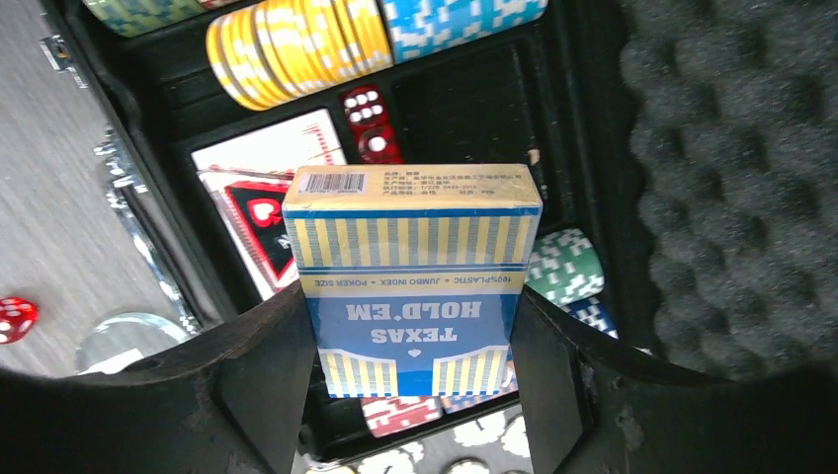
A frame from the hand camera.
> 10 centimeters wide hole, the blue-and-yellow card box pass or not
Yes.
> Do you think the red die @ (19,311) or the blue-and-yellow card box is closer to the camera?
The blue-and-yellow card box.
